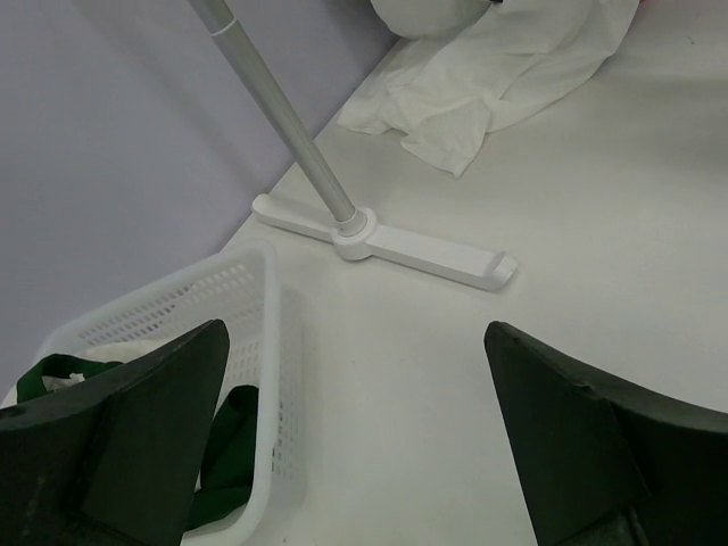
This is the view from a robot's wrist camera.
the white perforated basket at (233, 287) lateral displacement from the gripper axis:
left by 13.7 cm
